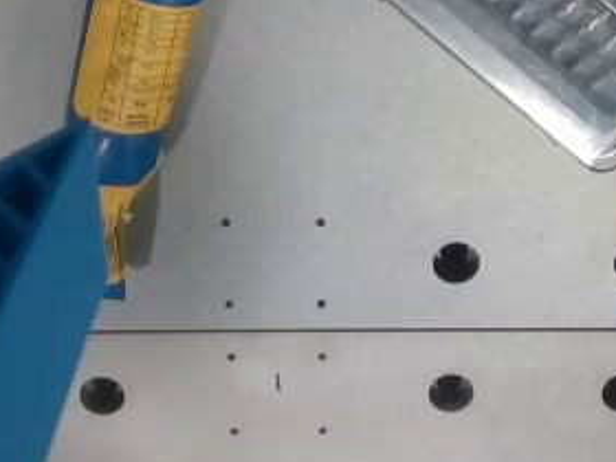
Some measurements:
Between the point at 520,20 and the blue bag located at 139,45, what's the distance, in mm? It's about 129 mm.
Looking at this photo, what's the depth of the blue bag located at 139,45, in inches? Close to 17.2 in.
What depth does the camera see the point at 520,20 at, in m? 0.449 m from the camera.
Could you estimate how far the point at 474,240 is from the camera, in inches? The depth is 20.1 in.
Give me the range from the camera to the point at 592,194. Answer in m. Roughly 0.499 m from the viewpoint.
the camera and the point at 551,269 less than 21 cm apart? No.
